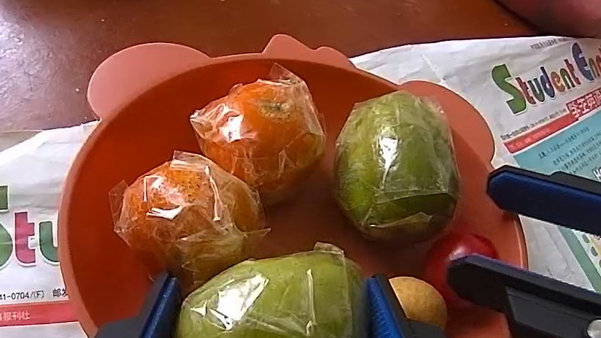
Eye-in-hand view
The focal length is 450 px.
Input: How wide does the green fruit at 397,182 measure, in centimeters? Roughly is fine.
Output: Best guess: 4 cm.
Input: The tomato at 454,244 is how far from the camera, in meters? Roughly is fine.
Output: Estimated at 0.14 m.
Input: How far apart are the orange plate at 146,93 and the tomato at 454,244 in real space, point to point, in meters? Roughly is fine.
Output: They're about 0.11 m apart.
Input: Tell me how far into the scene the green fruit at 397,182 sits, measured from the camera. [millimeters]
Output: I'd estimate 132 mm.
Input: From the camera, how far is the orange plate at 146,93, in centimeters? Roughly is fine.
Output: The orange plate at 146,93 sits about 15 cm away.
